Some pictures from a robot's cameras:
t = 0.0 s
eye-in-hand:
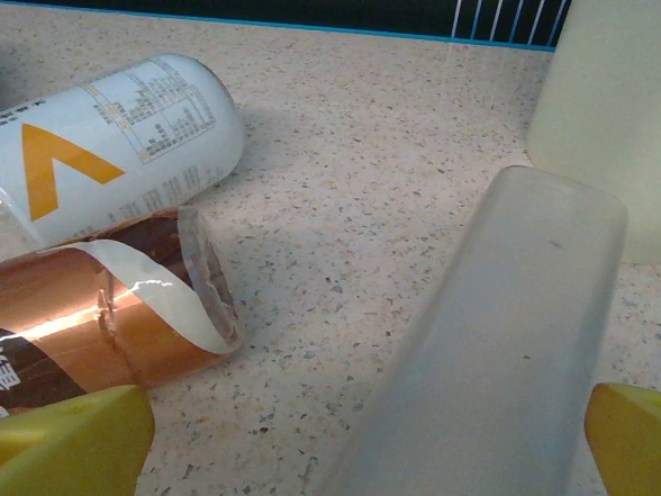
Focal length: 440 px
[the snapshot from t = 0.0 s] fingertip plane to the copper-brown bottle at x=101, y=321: 0.03m
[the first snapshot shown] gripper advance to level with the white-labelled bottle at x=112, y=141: 0.11m
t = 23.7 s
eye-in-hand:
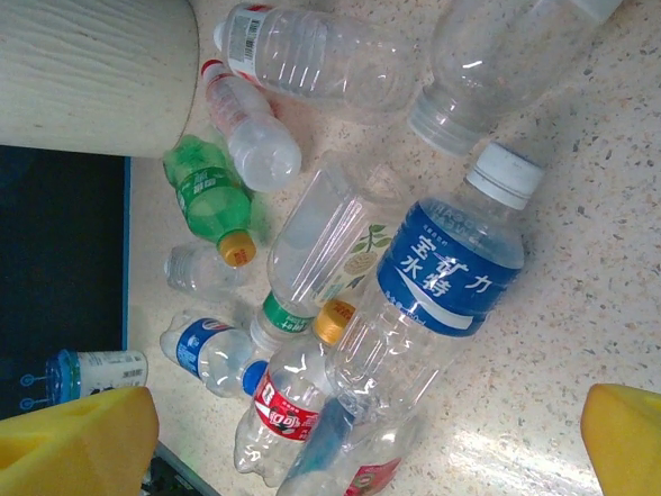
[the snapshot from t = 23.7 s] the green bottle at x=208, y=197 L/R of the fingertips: left
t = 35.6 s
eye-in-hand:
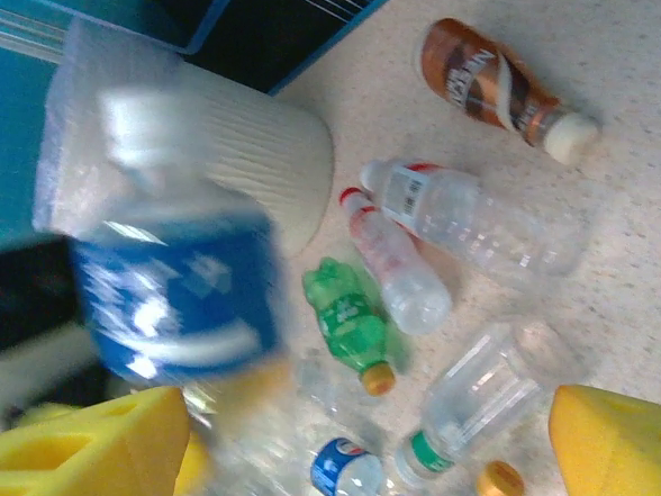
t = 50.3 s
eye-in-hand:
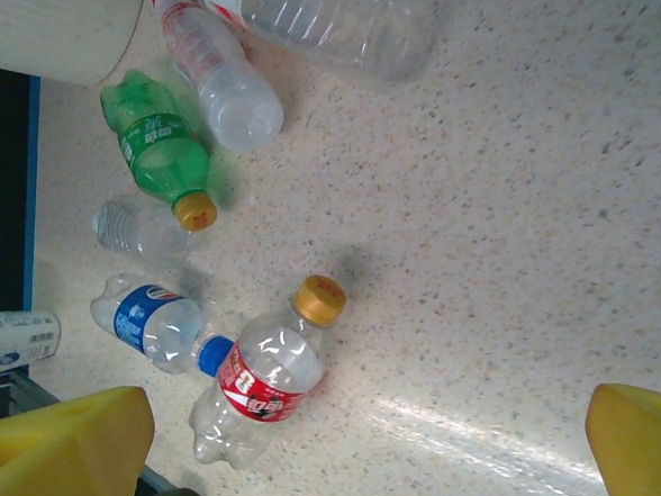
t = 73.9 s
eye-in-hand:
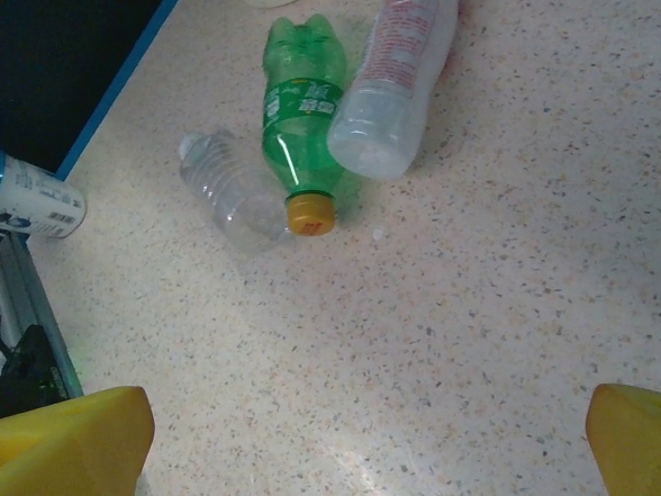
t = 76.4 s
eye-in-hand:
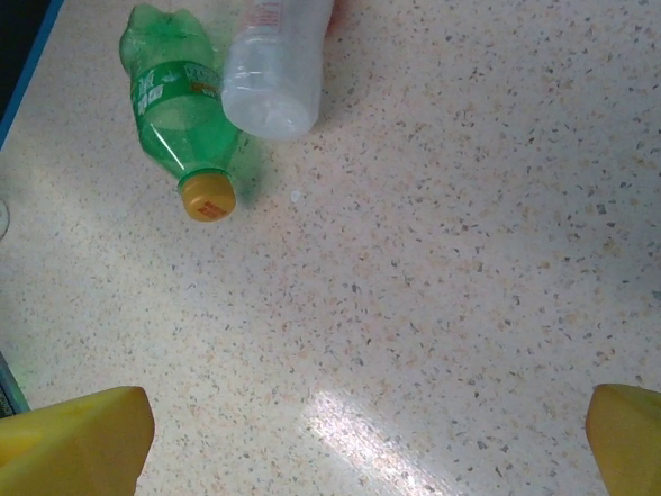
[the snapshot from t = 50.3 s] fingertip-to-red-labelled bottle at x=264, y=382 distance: 0.19m
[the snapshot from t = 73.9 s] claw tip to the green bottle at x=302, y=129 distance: 0.21m
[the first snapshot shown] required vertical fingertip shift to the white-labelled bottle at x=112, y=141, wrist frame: up: 0.03m
